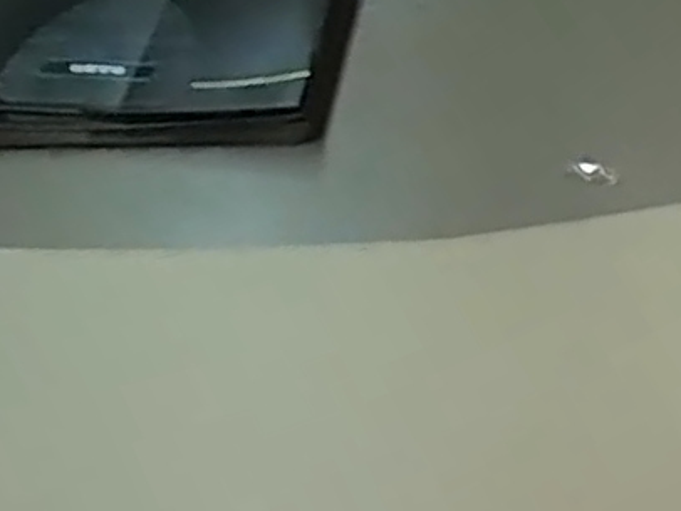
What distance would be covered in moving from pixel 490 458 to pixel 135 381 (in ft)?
0.595

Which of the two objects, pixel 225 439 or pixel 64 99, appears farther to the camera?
pixel 64 99

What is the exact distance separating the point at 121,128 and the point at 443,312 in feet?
0.904

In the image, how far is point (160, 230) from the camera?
703 millimetres

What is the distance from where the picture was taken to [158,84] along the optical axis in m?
0.697

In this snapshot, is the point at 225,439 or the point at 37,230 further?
the point at 37,230

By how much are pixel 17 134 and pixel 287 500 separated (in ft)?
1.014

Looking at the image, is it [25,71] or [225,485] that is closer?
[225,485]

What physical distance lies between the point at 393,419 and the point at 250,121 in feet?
0.756

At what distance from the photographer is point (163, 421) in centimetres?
53.5

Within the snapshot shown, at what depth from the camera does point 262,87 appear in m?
0.682

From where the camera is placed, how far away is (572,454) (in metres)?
0.540

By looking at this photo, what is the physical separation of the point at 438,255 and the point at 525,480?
125 mm

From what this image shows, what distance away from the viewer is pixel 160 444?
0.540 m

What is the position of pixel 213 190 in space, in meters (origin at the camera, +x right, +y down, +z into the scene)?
(-0.080, -0.042, 0.695)

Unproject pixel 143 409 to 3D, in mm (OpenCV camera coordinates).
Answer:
(-95, 75, 530)

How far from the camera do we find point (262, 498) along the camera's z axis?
554 mm

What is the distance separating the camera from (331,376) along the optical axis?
1.746 ft

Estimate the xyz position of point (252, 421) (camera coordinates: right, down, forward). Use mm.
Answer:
(-43, 83, 538)

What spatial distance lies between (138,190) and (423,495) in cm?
27.5

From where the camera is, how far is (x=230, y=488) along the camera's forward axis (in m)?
0.552
